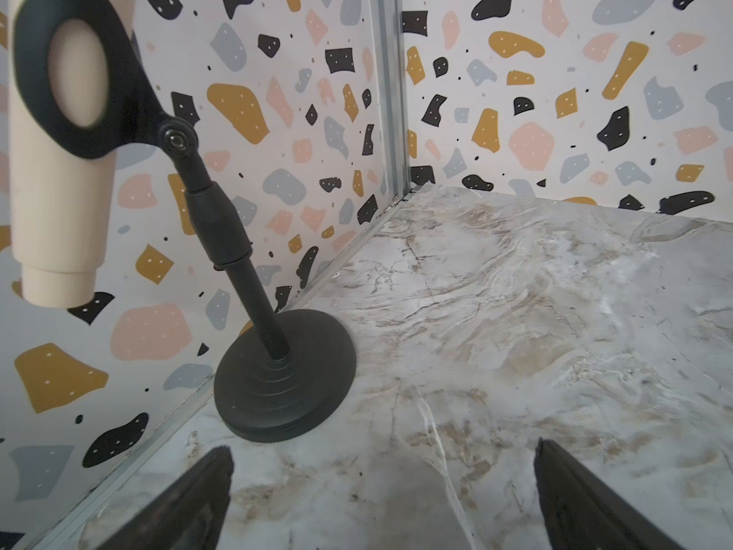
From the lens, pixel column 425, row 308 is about 0.291 m away.
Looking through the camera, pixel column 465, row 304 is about 0.287 m away.
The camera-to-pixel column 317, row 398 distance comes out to 0.222 m.
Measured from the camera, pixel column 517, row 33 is 0.366 m away.
